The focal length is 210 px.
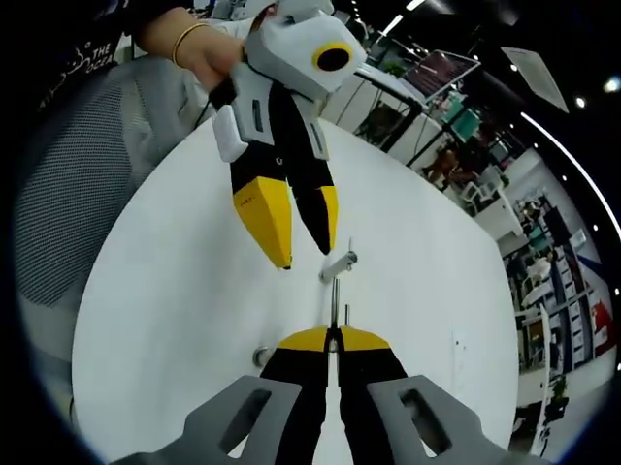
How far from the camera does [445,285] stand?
368 millimetres

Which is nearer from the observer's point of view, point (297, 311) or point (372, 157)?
point (297, 311)

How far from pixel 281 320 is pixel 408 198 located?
0.398m

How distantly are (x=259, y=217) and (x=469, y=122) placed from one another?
1870 millimetres

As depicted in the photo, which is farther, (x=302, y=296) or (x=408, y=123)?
(x=408, y=123)

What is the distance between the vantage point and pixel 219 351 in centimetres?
15.9

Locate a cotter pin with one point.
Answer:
(334, 299)

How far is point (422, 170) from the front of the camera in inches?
83.75

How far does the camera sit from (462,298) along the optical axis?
37.7 centimetres

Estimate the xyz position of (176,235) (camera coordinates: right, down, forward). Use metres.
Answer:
(-0.168, 0.000, 0.191)

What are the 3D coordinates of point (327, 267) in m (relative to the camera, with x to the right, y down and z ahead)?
(0.005, 0.041, 0.264)

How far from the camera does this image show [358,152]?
46.1 cm

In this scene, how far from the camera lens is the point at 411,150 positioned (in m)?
1.773

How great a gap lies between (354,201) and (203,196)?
0.805ft

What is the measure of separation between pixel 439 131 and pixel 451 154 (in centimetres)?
41.5

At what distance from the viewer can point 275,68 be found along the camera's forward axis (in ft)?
0.320

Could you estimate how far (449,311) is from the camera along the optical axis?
0.336m

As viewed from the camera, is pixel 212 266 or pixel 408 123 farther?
pixel 408 123
